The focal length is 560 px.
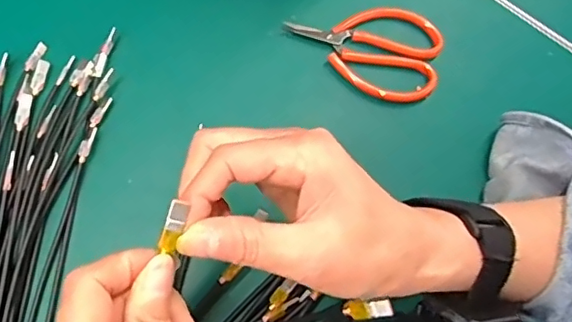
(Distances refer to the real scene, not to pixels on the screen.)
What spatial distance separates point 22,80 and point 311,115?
0.208 metres

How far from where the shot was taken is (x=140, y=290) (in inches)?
8.73

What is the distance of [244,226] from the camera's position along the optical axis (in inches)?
9.15

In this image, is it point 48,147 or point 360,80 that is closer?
point 48,147

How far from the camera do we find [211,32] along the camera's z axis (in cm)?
40.9

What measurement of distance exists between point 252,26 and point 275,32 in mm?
18

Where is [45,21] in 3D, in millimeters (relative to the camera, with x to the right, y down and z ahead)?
(-181, -105, 398)

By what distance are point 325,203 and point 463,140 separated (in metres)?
0.226

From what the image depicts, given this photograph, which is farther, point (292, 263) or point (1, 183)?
point (1, 183)

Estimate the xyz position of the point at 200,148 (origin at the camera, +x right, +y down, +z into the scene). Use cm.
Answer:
(-3.9, -0.6, 25.0)

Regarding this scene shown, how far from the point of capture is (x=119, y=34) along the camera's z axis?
1.296ft

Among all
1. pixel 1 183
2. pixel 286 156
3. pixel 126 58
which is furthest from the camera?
pixel 126 58

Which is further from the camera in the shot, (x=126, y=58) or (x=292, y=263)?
(x=126, y=58)

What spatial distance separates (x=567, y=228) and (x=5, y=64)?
36.3 centimetres

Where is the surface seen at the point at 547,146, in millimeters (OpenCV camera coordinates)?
(164, -11, 373)

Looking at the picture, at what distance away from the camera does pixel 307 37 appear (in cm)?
41.4

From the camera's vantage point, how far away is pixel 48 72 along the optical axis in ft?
1.243

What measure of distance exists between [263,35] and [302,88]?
5.0cm

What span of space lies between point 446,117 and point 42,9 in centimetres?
31.4

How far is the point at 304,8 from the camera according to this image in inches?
16.75

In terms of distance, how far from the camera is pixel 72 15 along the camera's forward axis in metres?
0.402

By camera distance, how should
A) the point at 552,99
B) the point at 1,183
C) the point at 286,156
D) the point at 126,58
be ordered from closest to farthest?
the point at 286,156, the point at 1,183, the point at 126,58, the point at 552,99

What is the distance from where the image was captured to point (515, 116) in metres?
0.385
